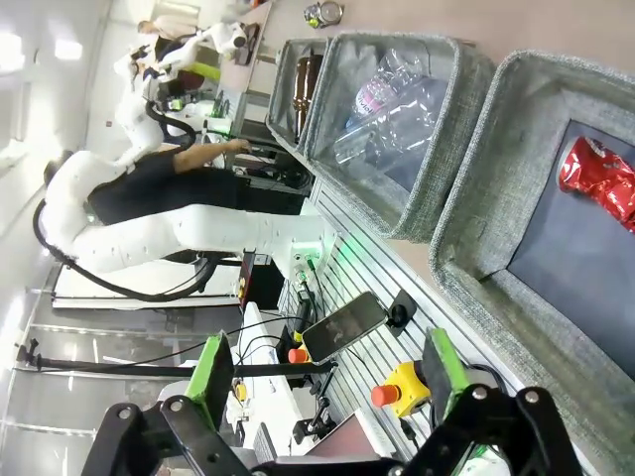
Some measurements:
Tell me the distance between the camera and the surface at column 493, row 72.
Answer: about 309mm
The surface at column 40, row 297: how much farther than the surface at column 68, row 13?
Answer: about 753mm
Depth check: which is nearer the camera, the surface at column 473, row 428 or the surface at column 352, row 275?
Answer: the surface at column 473, row 428
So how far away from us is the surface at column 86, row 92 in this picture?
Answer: about 3665mm
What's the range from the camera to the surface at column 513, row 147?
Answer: about 300mm
